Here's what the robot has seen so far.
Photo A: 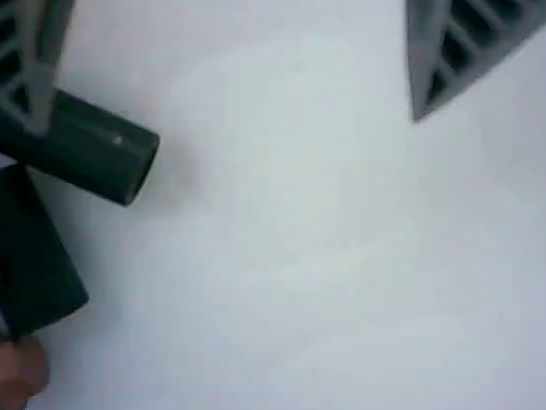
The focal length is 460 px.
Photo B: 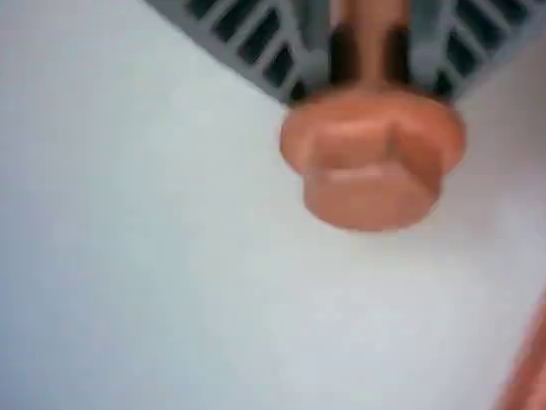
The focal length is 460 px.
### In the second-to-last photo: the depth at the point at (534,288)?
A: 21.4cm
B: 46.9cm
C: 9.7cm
A

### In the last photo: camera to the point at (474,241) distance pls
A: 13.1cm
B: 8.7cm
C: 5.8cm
A

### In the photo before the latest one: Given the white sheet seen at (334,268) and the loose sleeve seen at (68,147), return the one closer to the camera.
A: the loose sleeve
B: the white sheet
A

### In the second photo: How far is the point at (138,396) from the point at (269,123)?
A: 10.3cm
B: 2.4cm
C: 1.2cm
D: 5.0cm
A

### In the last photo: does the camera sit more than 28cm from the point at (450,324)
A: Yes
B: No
B

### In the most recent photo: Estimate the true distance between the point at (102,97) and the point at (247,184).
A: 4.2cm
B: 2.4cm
A

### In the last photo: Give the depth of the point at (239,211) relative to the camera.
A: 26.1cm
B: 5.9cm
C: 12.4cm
C

